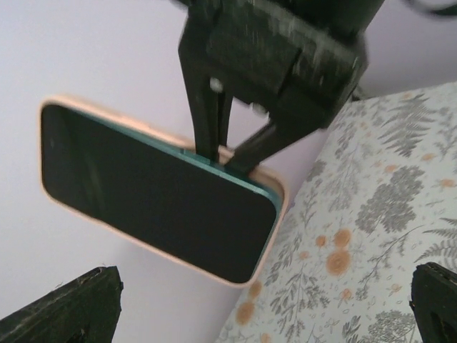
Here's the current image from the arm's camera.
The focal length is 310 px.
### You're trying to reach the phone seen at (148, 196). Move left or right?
left

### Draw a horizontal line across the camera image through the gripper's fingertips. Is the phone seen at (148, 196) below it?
no

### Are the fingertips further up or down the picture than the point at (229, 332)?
up

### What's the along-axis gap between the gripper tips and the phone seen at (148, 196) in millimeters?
79

